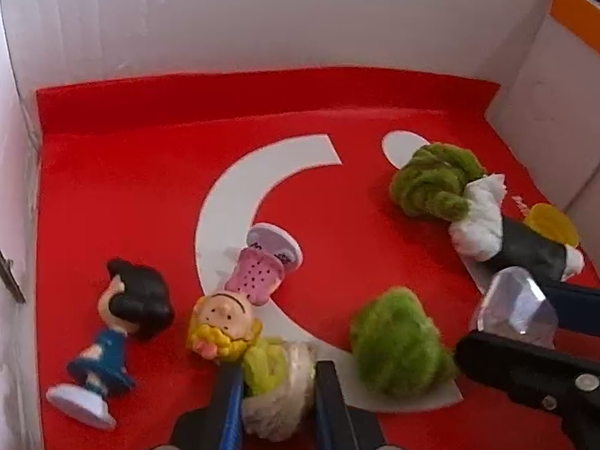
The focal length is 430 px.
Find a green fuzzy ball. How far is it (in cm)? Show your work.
Location: (395, 341)
Edges: (357, 370), (435, 325)
Size in pixels = √((435 − 357)² + (370 − 325)²) = 90 px
True size ≈ 2.7 cm
Depth = focal length × true size ÷ size in pixels = 430 × 2.7 ÷ 90 = 12.9 cm
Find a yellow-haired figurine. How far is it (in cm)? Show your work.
Location: (222, 325)
Edges: (190, 319), (259, 335)
Size in pixels = √((259 − 190)² + (335 − 319)²) = 71 px
True size ≈ 2.1 cm
Depth = focal length × true size ÷ size in pixels = 430 × 2.1 ÷ 71 = 12.7 cm
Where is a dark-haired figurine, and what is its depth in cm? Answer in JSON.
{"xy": [136, 306], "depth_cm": 12.2}
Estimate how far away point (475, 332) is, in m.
0.130
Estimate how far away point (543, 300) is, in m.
0.142
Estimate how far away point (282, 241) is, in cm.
14.6
